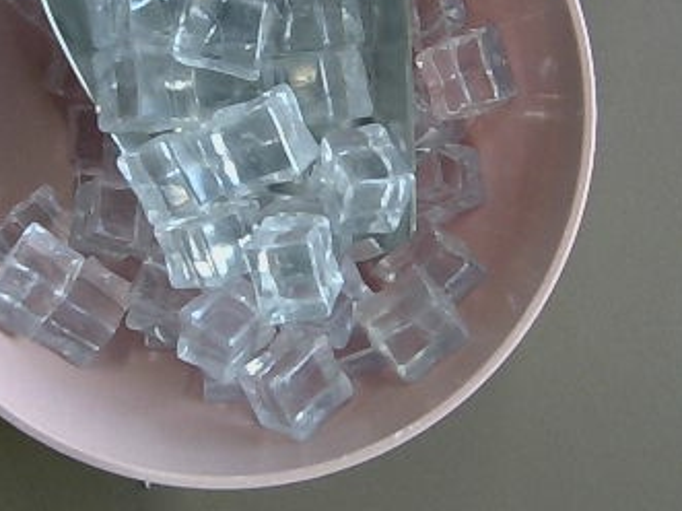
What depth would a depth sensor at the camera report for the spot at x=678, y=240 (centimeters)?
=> 35.8
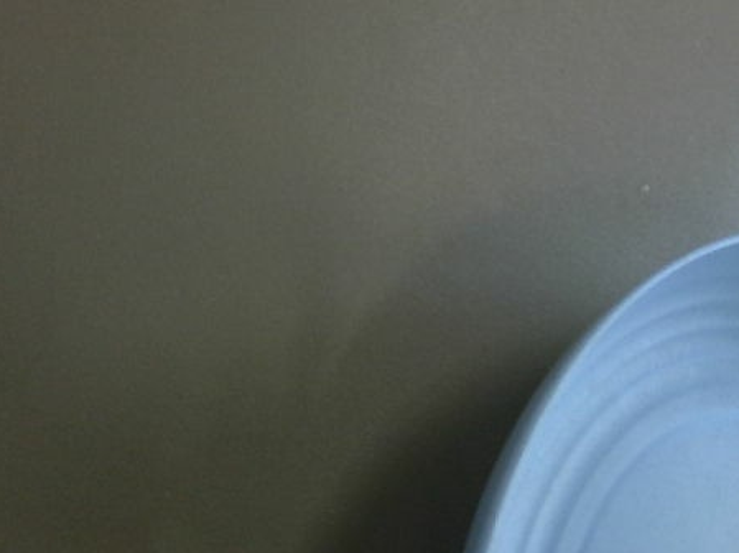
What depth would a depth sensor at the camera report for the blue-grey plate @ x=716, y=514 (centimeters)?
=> 21.0
